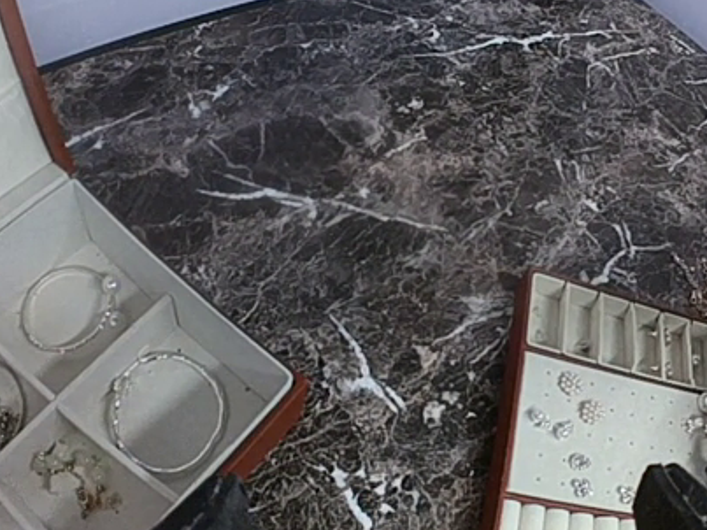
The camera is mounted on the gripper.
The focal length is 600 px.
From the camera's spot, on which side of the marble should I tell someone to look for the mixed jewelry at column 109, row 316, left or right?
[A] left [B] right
A
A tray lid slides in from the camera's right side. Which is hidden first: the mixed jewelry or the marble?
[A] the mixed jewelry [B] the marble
B
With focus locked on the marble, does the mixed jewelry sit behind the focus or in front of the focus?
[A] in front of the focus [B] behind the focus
A
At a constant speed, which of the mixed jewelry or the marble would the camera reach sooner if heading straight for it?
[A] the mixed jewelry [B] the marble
A
